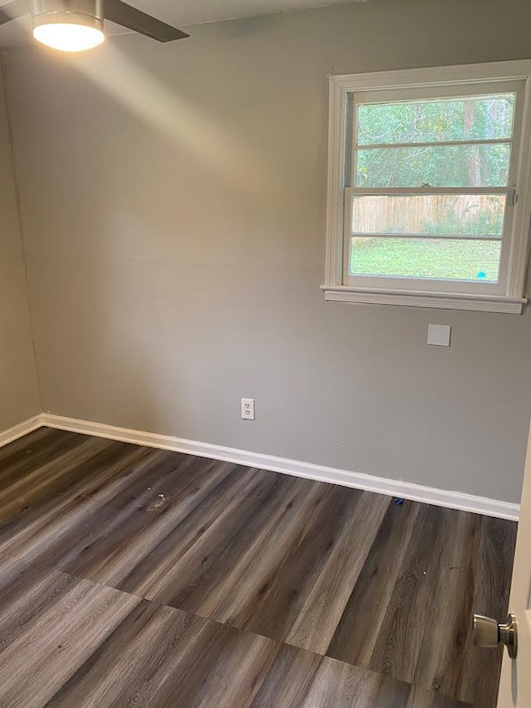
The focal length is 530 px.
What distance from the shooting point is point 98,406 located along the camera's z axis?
3.60 metres

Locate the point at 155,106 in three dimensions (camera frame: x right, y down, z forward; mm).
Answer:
(-606, -1358, 2881)

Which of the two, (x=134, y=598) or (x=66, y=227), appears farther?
(x=66, y=227)

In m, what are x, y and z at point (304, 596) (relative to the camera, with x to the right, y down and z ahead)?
(0.16, 0.99, 2.20)

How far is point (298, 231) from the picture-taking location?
2.75 m

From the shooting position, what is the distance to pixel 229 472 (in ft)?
10.3

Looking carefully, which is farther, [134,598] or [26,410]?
[26,410]

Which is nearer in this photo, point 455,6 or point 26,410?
point 455,6

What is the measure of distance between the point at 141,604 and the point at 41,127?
2723 mm

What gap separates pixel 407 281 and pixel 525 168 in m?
0.70

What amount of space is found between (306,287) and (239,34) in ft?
4.28

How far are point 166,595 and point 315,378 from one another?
1.32 meters

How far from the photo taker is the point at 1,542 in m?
2.52

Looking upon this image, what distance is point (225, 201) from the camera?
9.36 ft

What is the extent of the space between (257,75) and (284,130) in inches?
12.1

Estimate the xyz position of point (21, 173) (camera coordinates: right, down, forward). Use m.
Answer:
(-1.54, -1.14, 3.32)

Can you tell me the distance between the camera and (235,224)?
286cm

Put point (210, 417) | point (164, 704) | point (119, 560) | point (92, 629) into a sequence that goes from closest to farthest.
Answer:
point (164, 704), point (92, 629), point (119, 560), point (210, 417)

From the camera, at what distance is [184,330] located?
10.4 ft

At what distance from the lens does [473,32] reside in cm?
226

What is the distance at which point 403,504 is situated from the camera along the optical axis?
282 cm

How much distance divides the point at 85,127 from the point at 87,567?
2.38m

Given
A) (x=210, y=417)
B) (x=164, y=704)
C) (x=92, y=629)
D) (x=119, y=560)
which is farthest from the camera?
(x=210, y=417)
